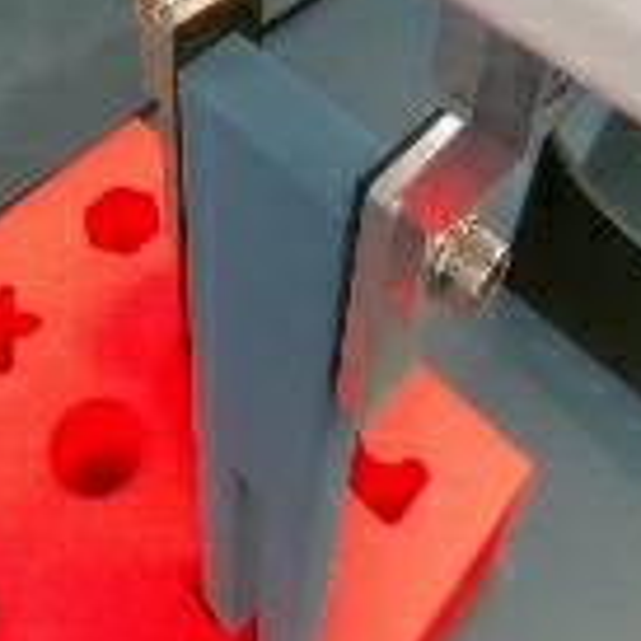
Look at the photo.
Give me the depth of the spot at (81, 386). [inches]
11.1 in
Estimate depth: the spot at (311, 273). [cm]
12.4 cm
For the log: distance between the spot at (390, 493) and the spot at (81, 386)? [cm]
12.6 cm
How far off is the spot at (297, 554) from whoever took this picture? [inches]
6.8 in
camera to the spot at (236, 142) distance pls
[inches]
4.9 in
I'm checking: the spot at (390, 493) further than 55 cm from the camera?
No
